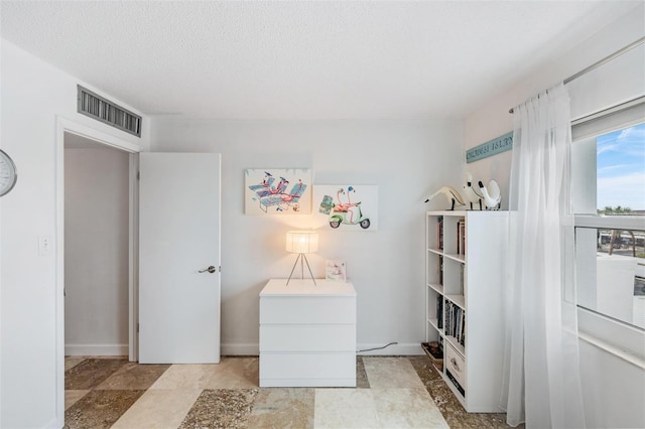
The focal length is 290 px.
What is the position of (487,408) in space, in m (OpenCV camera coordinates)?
(1.17, 1.38, 2.07)

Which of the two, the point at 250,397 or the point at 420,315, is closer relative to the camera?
the point at 250,397

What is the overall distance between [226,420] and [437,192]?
2430 millimetres

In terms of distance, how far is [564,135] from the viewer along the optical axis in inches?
63.7

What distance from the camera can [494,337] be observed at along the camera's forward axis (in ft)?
6.84

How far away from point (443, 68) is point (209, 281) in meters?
2.59

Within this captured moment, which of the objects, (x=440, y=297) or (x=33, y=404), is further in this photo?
(x=440, y=297)

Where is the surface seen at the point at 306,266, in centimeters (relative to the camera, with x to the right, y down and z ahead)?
(-16, 52, 295)

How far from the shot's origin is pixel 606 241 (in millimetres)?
1598

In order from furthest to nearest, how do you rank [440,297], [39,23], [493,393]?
[440,297], [493,393], [39,23]

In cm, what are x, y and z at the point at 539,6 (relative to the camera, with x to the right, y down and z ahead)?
(98, -94, 132)

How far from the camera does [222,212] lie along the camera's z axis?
295 cm

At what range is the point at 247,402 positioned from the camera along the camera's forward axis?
219cm

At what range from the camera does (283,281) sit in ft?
9.26

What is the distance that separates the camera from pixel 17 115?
168cm

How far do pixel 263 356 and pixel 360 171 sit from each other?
190 cm

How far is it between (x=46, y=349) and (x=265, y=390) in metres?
1.48

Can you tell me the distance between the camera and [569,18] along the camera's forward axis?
4.59 ft

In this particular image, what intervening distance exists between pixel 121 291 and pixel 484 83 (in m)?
3.75

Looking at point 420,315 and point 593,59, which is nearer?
point 593,59

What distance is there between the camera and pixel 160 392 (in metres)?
2.32

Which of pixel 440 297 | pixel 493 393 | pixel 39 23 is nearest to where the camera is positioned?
pixel 39 23

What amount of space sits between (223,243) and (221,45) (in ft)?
6.09
